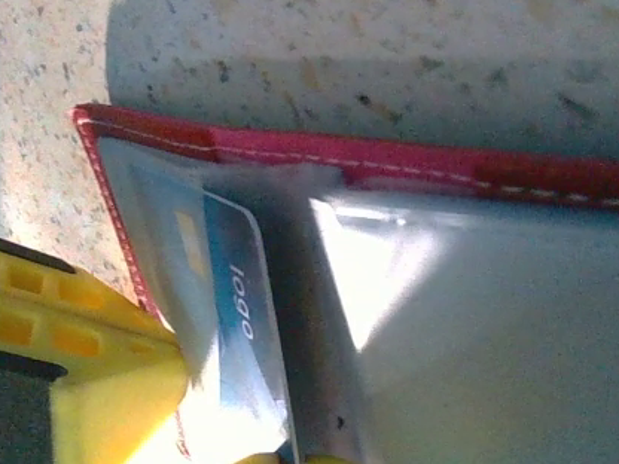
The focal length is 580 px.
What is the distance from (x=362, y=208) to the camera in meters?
0.079

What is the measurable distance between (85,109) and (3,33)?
0.051 metres

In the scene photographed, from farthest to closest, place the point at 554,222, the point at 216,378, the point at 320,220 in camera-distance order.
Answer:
the point at 216,378 > the point at 320,220 > the point at 554,222

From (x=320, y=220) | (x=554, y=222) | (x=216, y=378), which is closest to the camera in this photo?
(x=554, y=222)

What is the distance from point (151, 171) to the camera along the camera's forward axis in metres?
0.111

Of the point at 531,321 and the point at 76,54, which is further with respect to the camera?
the point at 76,54

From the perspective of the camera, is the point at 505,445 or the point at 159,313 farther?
the point at 159,313

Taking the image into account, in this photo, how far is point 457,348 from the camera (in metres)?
0.076

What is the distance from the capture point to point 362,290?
8.4 centimetres

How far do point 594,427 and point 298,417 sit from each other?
5.4 centimetres

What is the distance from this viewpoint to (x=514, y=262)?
0.067 m

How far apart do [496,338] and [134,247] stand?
8.7 centimetres

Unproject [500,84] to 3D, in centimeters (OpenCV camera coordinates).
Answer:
(2.1, -1.6, 6.7)

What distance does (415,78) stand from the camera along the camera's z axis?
0.242ft

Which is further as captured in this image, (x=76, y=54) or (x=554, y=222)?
(x=76, y=54)

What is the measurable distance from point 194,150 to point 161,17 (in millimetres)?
25

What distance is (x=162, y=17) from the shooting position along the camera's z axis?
0.104m

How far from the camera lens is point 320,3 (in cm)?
8.0

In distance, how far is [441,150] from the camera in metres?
0.071

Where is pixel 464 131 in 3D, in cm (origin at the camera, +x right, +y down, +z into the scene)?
(1.9, -1.2, 7.2)

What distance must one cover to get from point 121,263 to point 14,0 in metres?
0.070

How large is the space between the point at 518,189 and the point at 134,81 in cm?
8.2

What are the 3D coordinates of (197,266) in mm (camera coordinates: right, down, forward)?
(-22, 7, 112)
